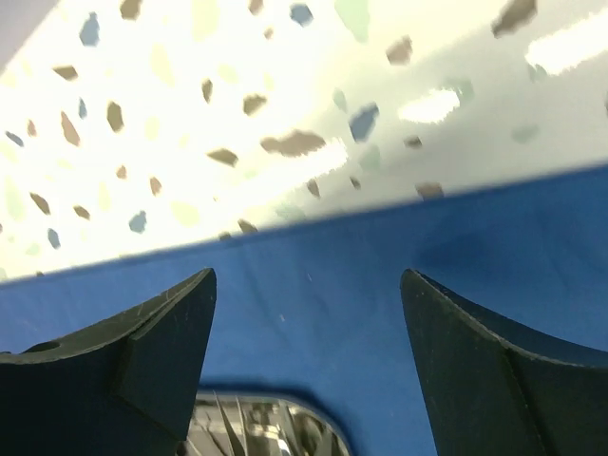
Not the pixel distance, the real one: how far is point <256, 22> from point <400, 159>? Round it. Tell me briefly. Answer: Around 8 centimetres.
Now find how far point <108, 348> is from point <224, 393>. Round it. Tell me briefly. Answer: Estimated: 18 centimetres.
What distance is there between point <84, 362> and point <339, 354>? Round it. Tell me briefly. Answer: They're about 15 centimetres apart.
What's the distance from my viewpoint to point <108, 348>? Round it. Tell me briefly. Answer: I'd estimate 7 centimetres.
distance camera point <84, 362>
Round it. Tell me briefly. Answer: About 6 centimetres.
Would you say point <261, 107> lies more than 30 centimetres from where the camera is? Answer: No
distance camera point <339, 354>
Round it. Tell me briefly. Answer: I'd say 20 centimetres.
